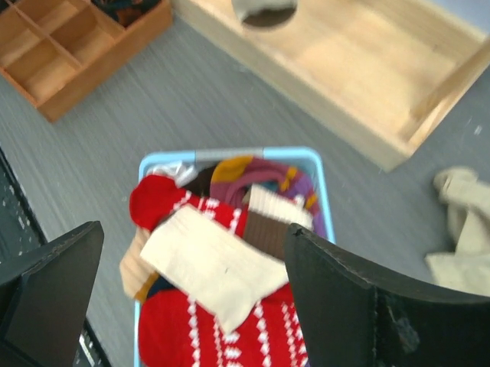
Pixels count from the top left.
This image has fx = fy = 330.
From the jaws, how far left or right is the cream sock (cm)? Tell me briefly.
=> 2.0cm to the right.
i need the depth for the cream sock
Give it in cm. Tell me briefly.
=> Maybe 32.7cm.
